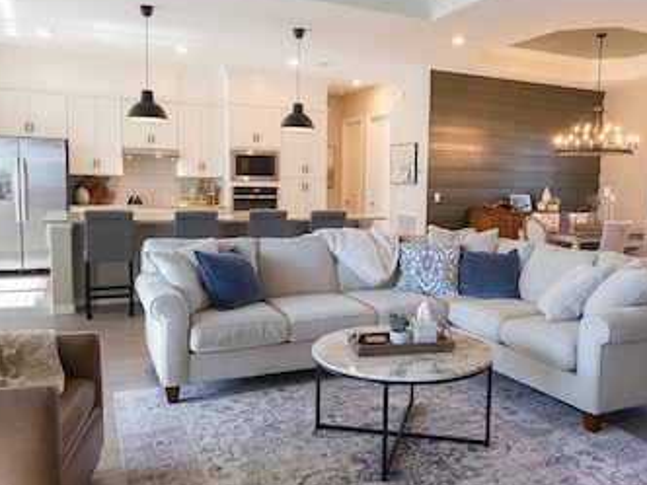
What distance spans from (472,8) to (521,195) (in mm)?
3866

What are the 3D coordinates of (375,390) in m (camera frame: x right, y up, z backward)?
(0.34, -0.92, -3.63)

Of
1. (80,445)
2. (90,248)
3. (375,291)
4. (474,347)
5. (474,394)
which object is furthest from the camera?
(90,248)

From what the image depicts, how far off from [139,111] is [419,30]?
285 centimetres

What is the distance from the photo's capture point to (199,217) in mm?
5694

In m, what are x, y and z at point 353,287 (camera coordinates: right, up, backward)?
(0.25, -0.34, -4.50)

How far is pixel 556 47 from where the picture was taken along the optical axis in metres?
7.29

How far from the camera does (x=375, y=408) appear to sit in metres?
3.38

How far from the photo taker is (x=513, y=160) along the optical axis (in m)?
8.21

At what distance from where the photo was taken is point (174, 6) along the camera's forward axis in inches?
207

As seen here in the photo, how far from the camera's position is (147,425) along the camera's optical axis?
322cm

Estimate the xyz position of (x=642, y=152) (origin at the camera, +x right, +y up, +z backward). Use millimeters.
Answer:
(4607, 1294, -7987)

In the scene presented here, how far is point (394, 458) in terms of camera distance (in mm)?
2779

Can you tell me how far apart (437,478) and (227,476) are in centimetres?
94

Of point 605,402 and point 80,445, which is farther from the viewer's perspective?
point 605,402

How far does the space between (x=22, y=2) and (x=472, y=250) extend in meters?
4.55

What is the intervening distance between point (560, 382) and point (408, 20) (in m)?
3.65

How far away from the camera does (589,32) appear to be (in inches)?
250

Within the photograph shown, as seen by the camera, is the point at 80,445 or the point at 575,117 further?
the point at 575,117

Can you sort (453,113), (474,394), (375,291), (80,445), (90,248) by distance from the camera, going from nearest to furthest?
1. (80,445)
2. (474,394)
3. (375,291)
4. (90,248)
5. (453,113)

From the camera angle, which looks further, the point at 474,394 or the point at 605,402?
the point at 474,394

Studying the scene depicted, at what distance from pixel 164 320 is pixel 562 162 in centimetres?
703

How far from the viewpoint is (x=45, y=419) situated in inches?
79.2
